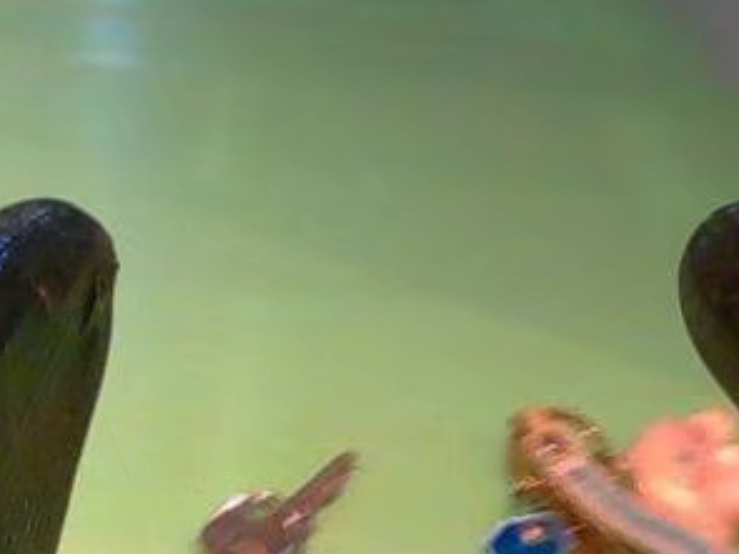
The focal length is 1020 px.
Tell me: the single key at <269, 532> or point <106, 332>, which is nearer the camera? point <106, 332>
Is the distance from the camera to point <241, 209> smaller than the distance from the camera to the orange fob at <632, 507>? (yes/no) no
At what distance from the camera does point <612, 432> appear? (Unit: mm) 281 millimeters
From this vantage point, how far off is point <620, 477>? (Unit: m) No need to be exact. 0.25 meters
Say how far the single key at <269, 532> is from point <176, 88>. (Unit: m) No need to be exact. 0.22 meters
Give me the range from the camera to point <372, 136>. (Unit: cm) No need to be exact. 40 centimeters
